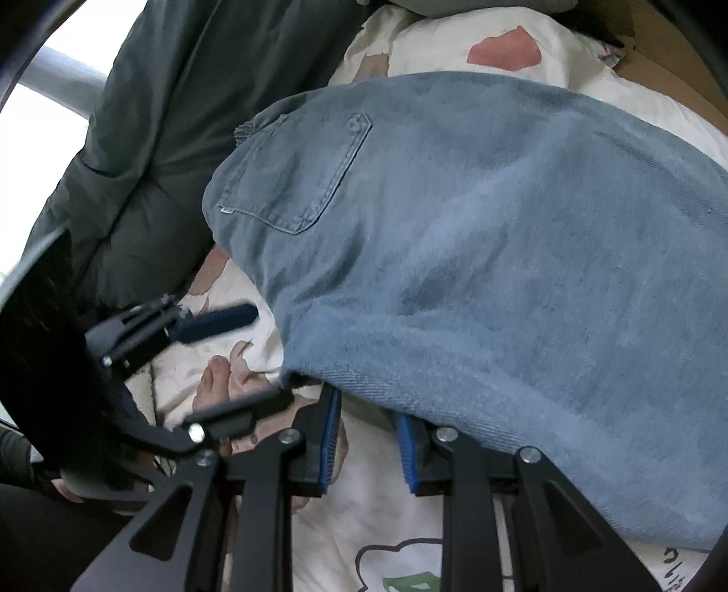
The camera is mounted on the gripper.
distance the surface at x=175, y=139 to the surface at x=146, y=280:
291 millimetres
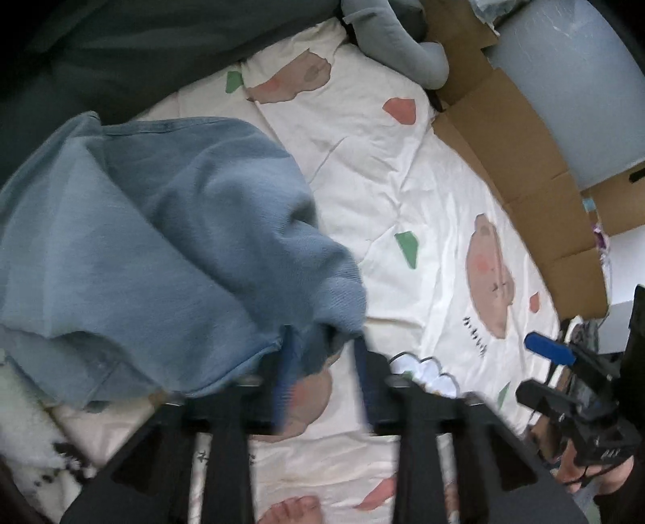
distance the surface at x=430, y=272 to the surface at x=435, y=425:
325 millimetres
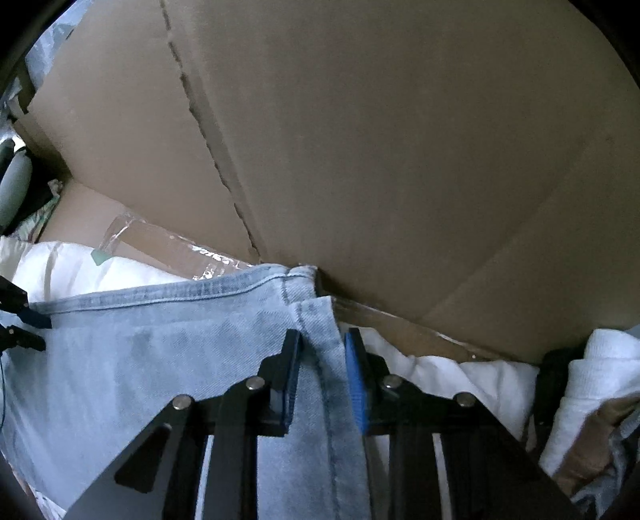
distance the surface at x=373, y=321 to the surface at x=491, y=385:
104 millimetres
